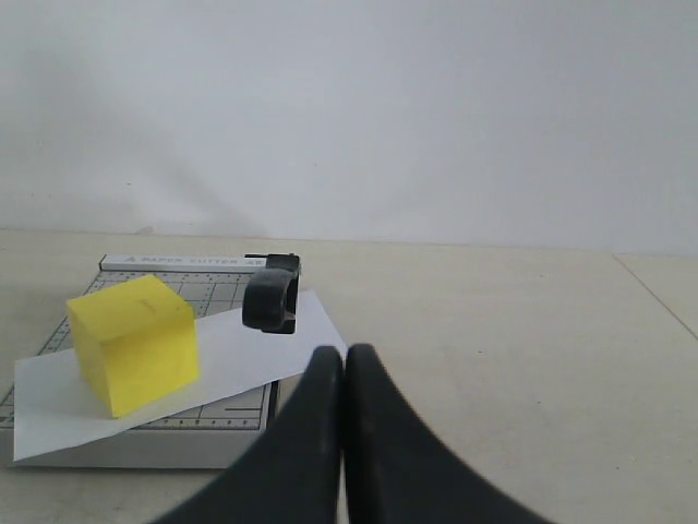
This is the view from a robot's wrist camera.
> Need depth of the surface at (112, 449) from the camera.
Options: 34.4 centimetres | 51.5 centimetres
34.4 centimetres
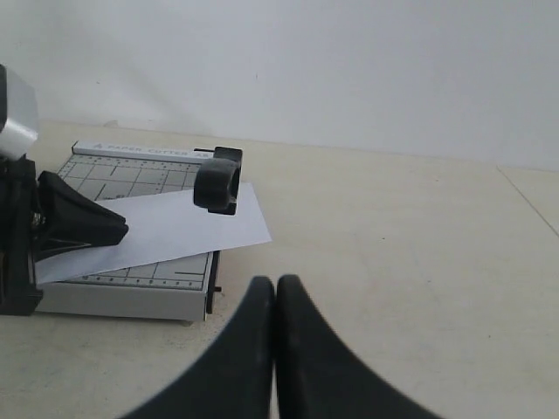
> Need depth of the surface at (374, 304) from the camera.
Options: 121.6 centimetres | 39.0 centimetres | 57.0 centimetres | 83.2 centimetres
39.0 centimetres
